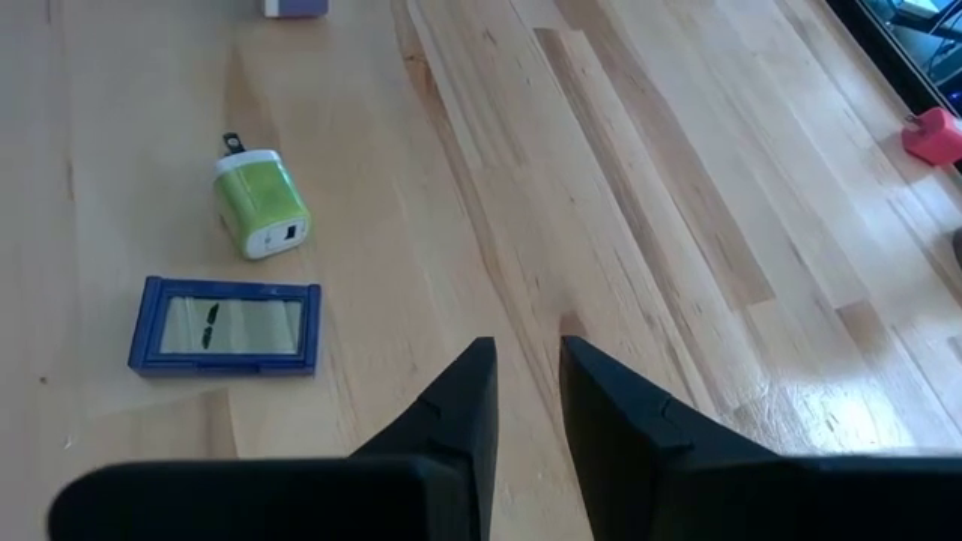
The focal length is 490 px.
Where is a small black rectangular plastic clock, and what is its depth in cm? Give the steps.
Pixel: (218, 328)
Opposite edges: (222, 375), (227, 281)
Apparent size = √((227 - 222)² + (375 - 281)²) = 94 px
True size ≈ 3.6 cm
Depth = focal length · true size / apparent size = 490 · 3.6 / 94 = 18.8 cm
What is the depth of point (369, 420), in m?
0.20
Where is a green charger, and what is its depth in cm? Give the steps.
Pixel: (262, 208)
Opposite edges: (224, 137), (283, 250)
Apparent size = √((283 - 224)² + (250 - 137)²) = 127 px
True size ≈ 5.4 cm
Depth = focal length · true size / apparent size = 490 · 5.4 / 127 = 20.8 cm
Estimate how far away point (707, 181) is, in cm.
33.3
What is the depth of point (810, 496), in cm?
3.7
